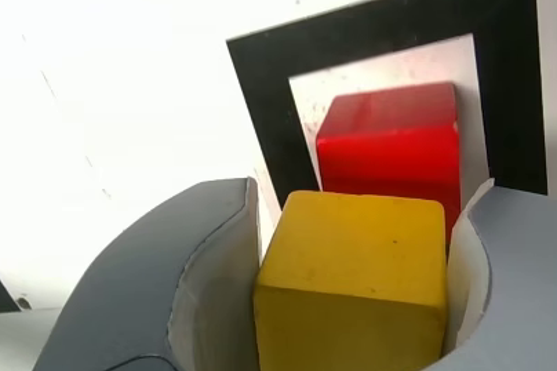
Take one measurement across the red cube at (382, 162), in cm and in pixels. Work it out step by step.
Physical size: about 3.8 cm
Opposite edges: (319, 164), (458, 160)
Size in the image = sqrt((458 - 319)^2 + (164 - 160)^2) = 139 px
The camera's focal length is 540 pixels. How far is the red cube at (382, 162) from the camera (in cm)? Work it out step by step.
Depth = focal length * physical size / size in the image = 540 * 3.8 / 139 = 14.8 cm
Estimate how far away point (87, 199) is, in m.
0.245
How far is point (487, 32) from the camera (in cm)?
16.5
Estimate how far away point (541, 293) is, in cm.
7.3
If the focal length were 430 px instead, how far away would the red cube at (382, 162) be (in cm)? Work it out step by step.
Depth = focal length * physical size / size in the image = 430 * 3.8 / 139 = 11.8 cm
